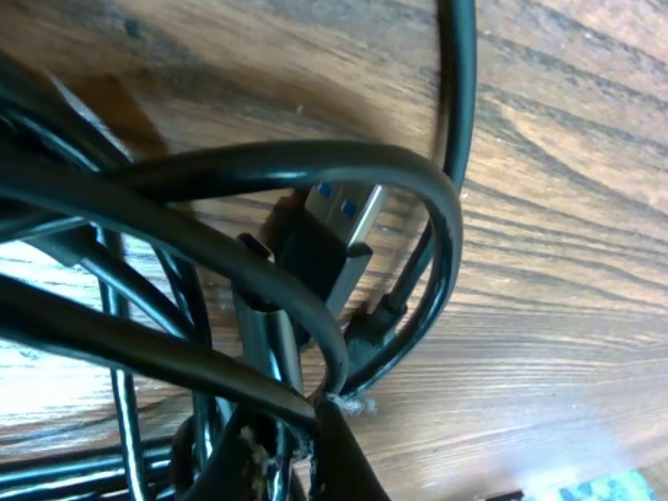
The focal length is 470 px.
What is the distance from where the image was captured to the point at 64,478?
0.129 metres

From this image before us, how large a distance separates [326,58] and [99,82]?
31mm

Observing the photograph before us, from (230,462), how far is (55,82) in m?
0.055

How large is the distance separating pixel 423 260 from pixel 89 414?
95 millimetres

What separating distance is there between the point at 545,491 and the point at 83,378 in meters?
0.666

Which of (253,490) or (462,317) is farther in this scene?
(462,317)

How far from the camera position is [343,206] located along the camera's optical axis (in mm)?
84

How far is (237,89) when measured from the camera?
0.217 feet

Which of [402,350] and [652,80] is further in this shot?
[402,350]

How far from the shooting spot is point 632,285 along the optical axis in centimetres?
17.2

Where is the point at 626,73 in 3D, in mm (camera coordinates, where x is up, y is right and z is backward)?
(33, 54, -90)

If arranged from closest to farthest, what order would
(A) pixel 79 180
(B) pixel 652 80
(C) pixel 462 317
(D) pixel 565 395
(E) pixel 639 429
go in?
(A) pixel 79 180
(B) pixel 652 80
(C) pixel 462 317
(D) pixel 565 395
(E) pixel 639 429

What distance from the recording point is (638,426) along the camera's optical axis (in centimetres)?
43.0

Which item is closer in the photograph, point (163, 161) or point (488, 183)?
point (163, 161)

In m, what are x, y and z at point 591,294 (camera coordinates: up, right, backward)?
(-0.015, 0.087, -0.167)

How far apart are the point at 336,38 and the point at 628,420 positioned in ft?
1.398

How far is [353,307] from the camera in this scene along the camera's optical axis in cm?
11.8

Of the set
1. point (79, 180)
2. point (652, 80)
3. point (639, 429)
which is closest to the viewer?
point (79, 180)

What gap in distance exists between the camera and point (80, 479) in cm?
13.2

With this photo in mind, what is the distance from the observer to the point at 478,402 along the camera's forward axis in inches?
8.71

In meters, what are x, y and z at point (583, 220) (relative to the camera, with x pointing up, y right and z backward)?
(0.008, 0.064, -0.126)

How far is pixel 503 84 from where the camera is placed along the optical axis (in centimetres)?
8.3

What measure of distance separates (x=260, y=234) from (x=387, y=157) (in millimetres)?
34
